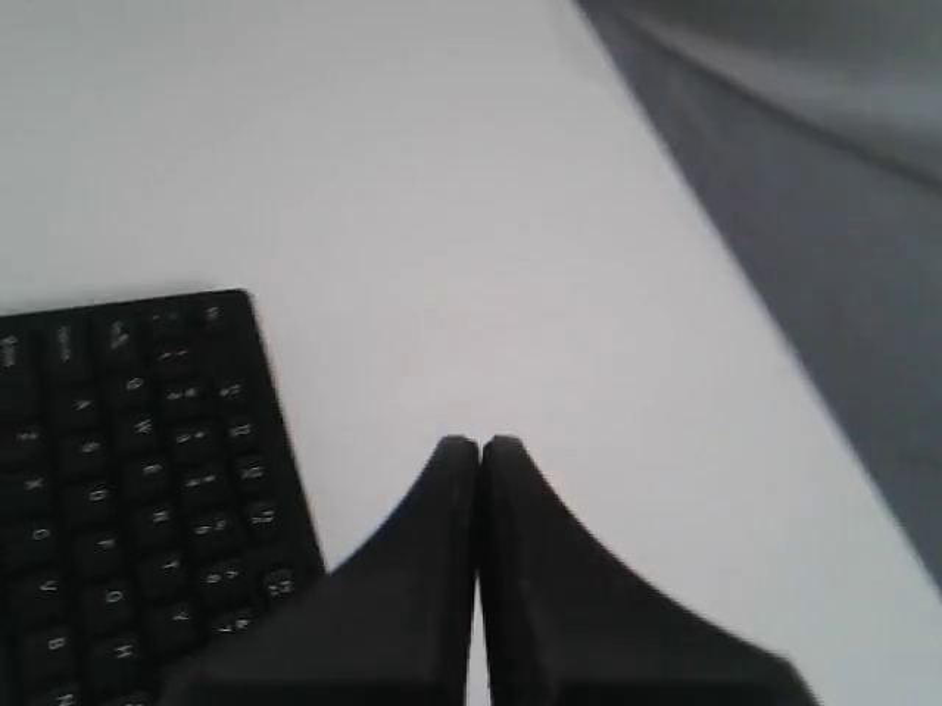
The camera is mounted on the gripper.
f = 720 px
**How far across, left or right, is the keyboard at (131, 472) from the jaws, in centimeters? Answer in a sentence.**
Lining my fingers up with the keyboard at (131, 472) takes a sideways move of 13.0 cm left.

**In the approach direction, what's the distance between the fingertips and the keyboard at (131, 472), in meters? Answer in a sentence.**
Counting only the direction the gripper points, the keyboard at (131, 472) is ahead of the jaw tips by 0.145 m.

